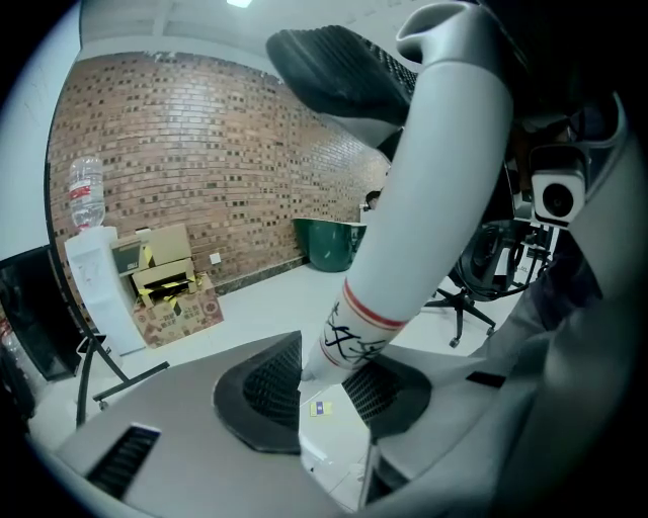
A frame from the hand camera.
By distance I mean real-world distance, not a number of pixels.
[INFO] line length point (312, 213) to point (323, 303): 131.7 cm
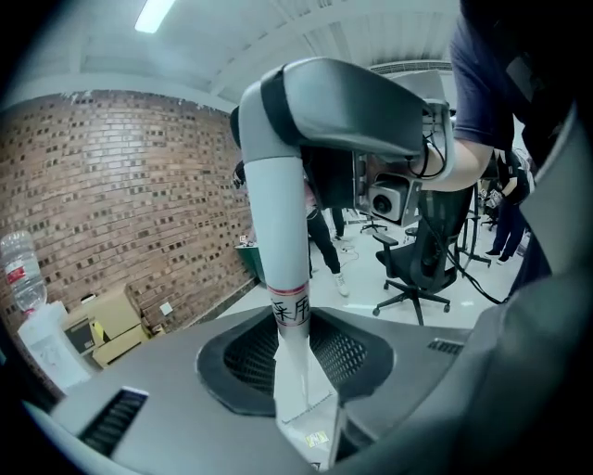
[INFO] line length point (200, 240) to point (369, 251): 243.1 cm
